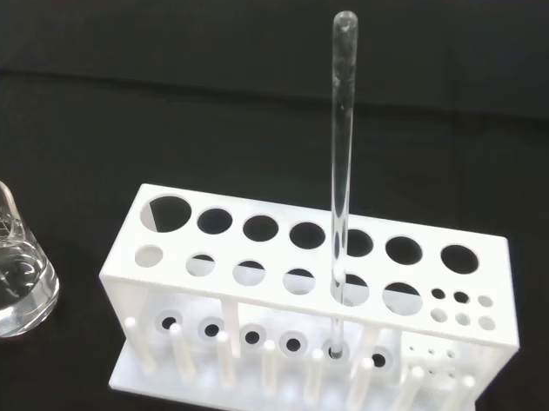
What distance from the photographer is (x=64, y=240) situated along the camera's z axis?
420 millimetres

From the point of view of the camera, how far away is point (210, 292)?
0.29 meters

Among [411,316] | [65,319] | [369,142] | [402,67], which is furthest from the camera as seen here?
[402,67]

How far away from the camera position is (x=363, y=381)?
0.30 m

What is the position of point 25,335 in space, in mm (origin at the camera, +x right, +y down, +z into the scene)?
(-170, 90, 368)

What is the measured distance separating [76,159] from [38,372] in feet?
0.65

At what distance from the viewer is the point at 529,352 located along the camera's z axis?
1.197ft

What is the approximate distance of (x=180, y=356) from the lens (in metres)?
0.32

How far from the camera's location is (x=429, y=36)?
609mm

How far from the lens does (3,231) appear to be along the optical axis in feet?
1.16

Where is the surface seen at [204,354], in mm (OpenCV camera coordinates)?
(-47, 99, 354)

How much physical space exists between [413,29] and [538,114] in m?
0.18

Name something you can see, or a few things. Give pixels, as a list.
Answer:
- glass rod (342,169)

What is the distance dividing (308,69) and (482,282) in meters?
0.34

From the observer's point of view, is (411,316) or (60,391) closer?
(411,316)

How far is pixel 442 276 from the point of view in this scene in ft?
0.98

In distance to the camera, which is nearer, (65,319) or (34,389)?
(34,389)

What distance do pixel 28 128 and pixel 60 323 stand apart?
21.7cm
